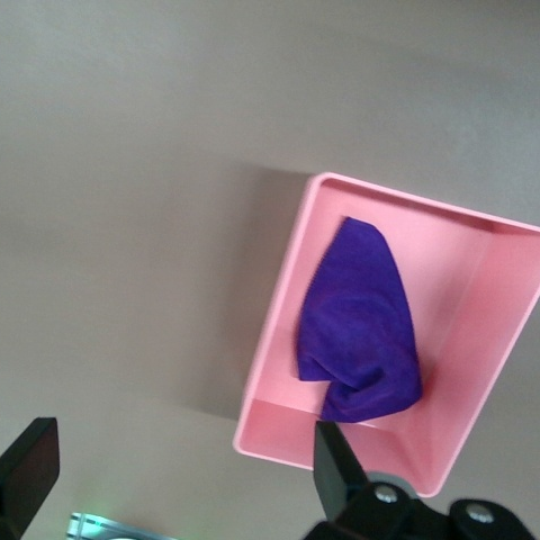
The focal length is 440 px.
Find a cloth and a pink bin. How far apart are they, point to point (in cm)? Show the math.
Cloth: at (358, 327), depth ≈ 50.9 cm
Pink bin: at (487, 327), depth ≈ 47.0 cm
Gap across the image ≈ 12.9 cm
Depth gap = 50.9 − 47.0 = 3.9 cm
Straight-line distance = √(gap across the image² + depth gap²) = √(12.9² + 3.9²) = 13.5 cm
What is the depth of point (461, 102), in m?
0.458
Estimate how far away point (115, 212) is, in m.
0.517
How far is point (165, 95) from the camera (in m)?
0.474
